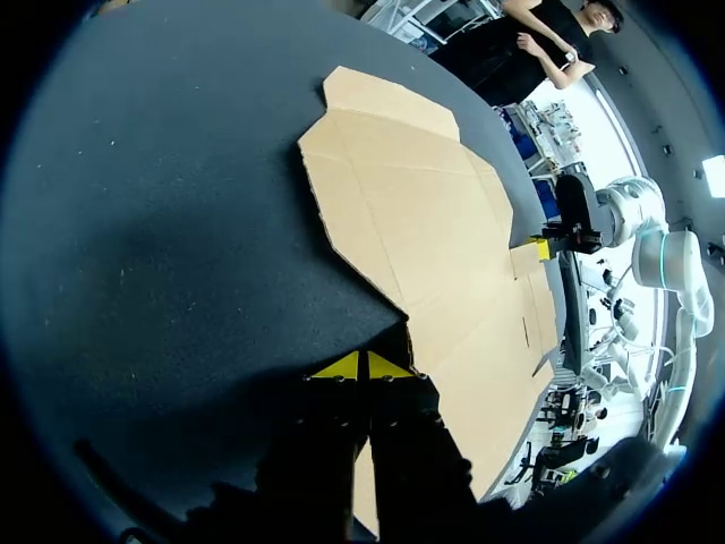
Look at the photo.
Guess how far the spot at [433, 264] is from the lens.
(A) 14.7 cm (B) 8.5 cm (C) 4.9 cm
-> (A) 14.7 cm
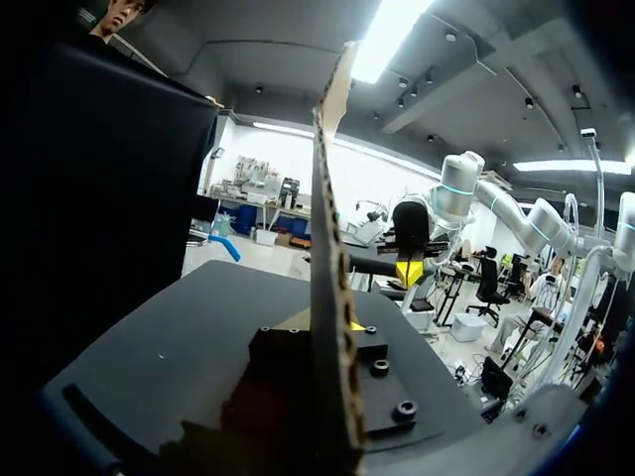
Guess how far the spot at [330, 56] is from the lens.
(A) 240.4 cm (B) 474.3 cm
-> (A) 240.4 cm
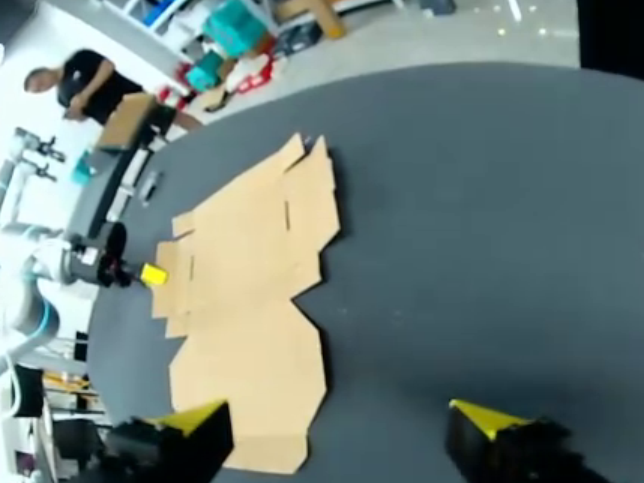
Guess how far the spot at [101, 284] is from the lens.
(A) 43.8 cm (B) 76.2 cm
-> (A) 43.8 cm
